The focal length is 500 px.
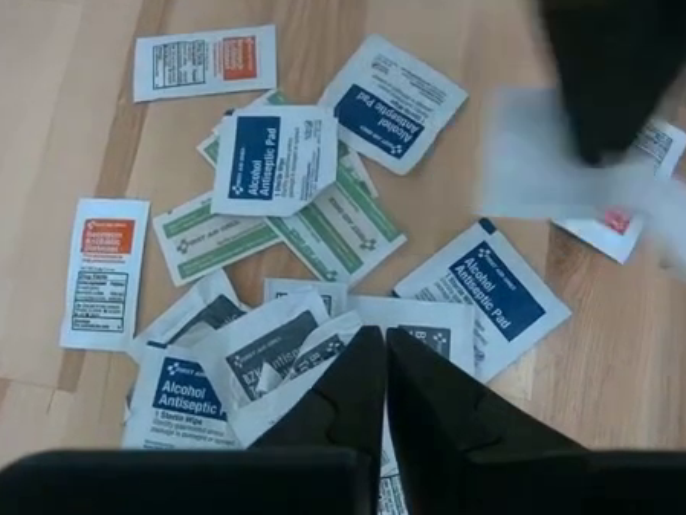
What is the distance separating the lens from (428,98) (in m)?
0.21

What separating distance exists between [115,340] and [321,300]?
0.09 metres

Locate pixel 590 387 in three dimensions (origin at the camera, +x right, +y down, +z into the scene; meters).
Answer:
(0.094, 0.049, 0.188)

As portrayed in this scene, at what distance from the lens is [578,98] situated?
11.1 centimetres

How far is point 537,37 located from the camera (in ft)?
0.71

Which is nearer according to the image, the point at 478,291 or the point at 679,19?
the point at 679,19

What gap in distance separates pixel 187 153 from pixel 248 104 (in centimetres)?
3.4

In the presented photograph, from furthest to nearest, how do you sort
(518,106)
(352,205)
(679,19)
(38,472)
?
(352,205)
(518,106)
(679,19)
(38,472)

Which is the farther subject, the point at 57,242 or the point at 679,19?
the point at 57,242

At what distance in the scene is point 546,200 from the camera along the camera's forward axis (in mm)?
123

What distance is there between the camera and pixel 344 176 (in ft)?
0.67

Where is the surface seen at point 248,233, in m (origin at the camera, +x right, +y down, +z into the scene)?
(-0.039, -0.010, 0.203)

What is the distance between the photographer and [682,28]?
3.89 inches

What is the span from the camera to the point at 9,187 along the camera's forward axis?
0.21 m

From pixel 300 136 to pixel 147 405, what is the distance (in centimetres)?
12.1

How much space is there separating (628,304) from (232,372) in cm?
15.3

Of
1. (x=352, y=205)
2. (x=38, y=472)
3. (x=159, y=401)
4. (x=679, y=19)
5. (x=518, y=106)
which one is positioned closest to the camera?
(x=38, y=472)

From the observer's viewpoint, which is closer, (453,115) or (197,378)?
(197,378)

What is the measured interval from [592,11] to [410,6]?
13.9cm

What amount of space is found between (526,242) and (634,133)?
0.300ft

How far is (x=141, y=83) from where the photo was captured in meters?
0.22

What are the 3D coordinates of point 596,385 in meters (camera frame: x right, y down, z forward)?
(0.096, 0.049, 0.188)

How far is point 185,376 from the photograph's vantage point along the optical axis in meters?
0.18
